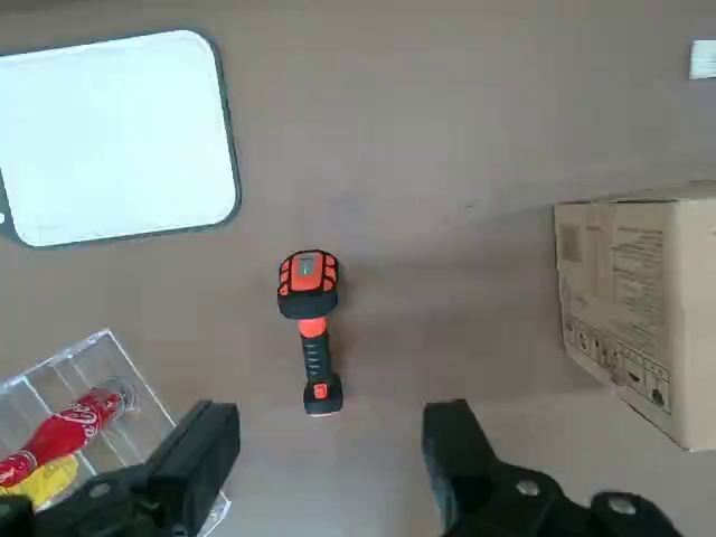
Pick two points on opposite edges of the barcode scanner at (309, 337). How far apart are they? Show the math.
Real size ≈ 20.5 cm
Endpoints: (307, 251), (312, 415)
Size in pixels = √((312 - 307)² + (415 - 251)²) = 164 px
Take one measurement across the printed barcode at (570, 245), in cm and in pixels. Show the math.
Real size ≈ 4.2 cm
Endpoints: (569, 224), (571, 260)
Size in pixels = √((571 - 569)² + (260 - 224)²) = 36 px
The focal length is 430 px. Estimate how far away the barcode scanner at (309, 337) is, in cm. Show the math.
Depth = focal length · real size / size in pixels = 430 · 20.5 / 164 = 53.8 cm
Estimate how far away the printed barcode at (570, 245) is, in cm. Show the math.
Depth = focal length · real size / size in pixels = 430 · 4.2 / 36 = 50.2 cm
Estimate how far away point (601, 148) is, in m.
0.53
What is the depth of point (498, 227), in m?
0.55
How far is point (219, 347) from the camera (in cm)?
58.8
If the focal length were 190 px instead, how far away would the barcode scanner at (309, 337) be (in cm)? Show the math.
Depth = focal length · real size / size in pixels = 190 · 20.5 / 164 = 23.8 cm
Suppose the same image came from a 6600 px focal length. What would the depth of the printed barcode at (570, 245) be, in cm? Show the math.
Depth = focal length · real size / size in pixels = 6600 · 4.2 / 36 = 770.0 cm
